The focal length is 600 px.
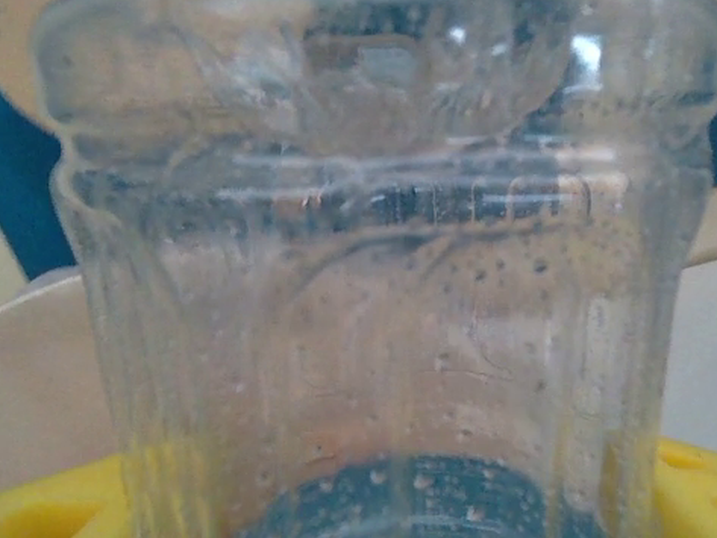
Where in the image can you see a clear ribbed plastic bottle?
(385, 256)

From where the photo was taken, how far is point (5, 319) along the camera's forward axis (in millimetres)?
259

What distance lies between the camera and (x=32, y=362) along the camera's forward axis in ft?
0.903

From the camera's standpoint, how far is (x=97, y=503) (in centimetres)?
7.3

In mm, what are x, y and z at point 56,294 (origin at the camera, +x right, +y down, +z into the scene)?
(-130, 11, 267)

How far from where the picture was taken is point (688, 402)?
573 mm

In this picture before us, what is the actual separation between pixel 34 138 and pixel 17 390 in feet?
0.488

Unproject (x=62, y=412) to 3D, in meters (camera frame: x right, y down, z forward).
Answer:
(-0.142, 0.069, 0.300)

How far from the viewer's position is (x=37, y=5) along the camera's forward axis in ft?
0.968

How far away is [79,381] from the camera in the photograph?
11.69 inches

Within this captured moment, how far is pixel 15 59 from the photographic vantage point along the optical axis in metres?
0.311

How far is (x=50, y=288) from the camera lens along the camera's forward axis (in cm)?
26.6
